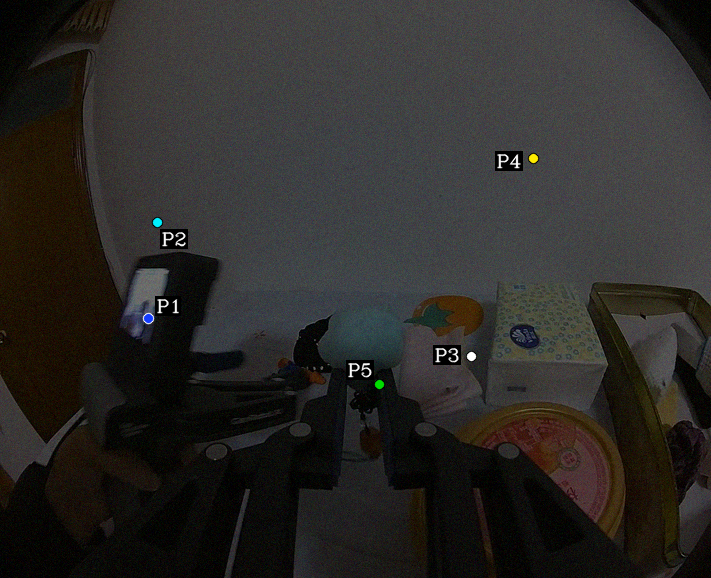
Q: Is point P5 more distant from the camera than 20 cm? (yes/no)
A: no
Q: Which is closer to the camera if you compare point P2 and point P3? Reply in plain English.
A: Point P3 is nearer.
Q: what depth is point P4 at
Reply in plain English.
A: Roughly 21.4 cm from the viewpoint.
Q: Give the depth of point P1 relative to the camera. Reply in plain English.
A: I'd say 9.8 cm.
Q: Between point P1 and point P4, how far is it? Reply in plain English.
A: approx 34.6 cm
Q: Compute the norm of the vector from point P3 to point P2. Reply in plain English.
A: 72.3 cm or so.
